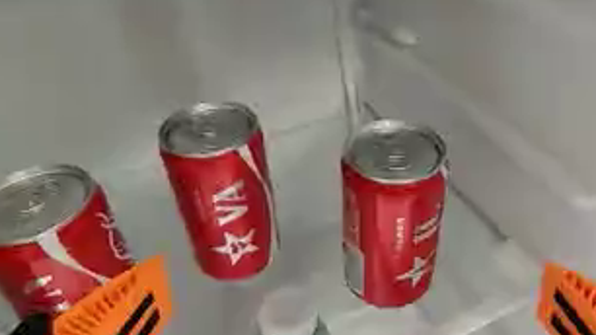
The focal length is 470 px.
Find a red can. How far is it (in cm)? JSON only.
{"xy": [211, 141], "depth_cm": 25.2}
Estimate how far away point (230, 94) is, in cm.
43.2
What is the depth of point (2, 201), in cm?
21.0
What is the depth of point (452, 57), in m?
0.320
